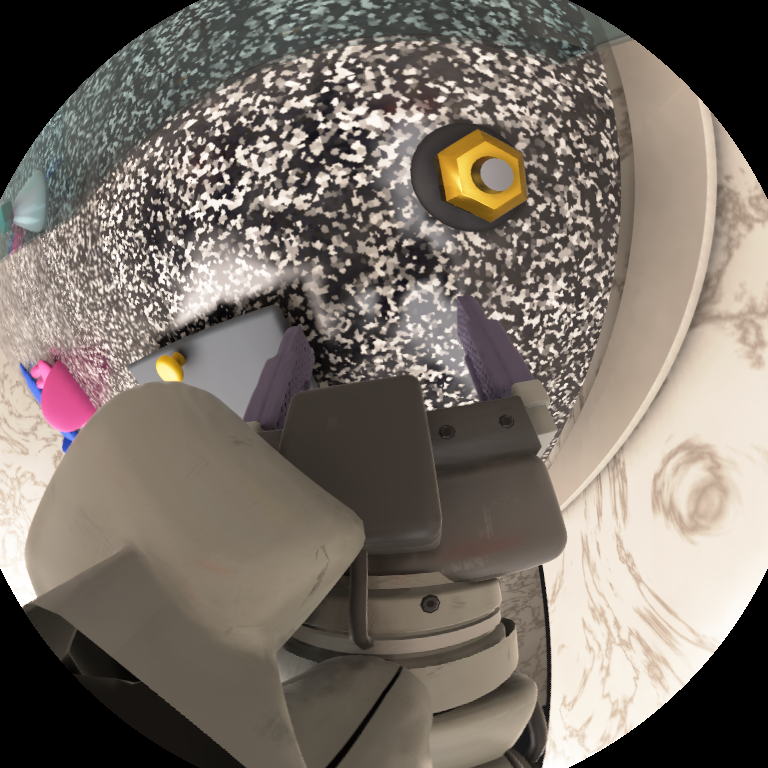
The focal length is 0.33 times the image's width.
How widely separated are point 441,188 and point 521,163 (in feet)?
0.15

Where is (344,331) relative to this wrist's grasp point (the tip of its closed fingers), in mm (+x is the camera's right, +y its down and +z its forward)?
(-28, -5, 35)

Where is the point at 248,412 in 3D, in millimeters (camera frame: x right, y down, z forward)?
(-61, 13, 104)

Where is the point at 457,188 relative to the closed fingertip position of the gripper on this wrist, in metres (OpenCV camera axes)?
(0.037, -0.057, -0.062)

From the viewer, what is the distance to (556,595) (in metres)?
0.39

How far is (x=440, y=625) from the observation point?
3.3 centimetres

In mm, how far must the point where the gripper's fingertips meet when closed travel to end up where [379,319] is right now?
30

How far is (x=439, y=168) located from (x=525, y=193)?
4.6cm

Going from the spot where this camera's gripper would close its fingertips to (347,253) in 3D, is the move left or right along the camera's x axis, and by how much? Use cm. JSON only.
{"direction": "left", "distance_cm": 2.1}

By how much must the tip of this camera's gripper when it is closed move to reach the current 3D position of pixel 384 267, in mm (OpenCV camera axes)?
(2, -41, 1)

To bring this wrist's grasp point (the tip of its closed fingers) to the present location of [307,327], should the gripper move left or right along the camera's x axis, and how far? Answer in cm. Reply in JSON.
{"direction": "left", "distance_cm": 5.6}

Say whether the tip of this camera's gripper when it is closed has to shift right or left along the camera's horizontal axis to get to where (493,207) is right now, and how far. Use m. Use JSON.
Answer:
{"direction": "right", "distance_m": 0.055}

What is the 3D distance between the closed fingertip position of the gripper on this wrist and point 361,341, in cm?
4.4

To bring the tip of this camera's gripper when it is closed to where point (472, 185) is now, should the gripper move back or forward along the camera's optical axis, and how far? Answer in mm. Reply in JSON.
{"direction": "back", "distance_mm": 65}

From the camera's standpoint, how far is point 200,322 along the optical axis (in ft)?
0.60

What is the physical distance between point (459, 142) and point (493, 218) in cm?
4.3

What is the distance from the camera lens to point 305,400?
0.186 ft

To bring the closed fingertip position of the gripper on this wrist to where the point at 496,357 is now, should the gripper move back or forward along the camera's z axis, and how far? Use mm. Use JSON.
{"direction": "back", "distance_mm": 55}

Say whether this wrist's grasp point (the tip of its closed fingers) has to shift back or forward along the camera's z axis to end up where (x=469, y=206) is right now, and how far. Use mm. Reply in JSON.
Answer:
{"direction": "back", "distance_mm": 54}

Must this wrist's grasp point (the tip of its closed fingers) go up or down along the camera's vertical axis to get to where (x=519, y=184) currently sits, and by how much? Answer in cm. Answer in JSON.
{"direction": "up", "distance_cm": 6.2}
